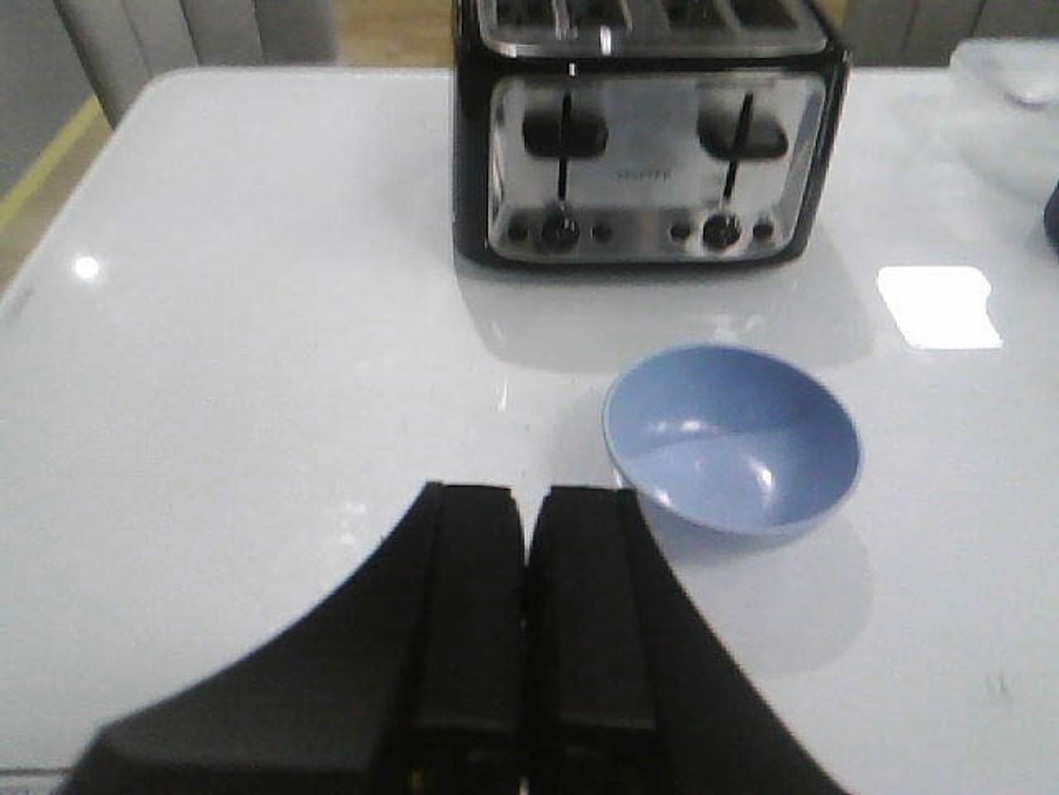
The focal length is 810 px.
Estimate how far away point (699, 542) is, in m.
0.408
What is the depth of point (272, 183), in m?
0.689
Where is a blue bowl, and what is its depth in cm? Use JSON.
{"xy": [725, 438], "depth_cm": 48.4}
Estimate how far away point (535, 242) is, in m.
0.572
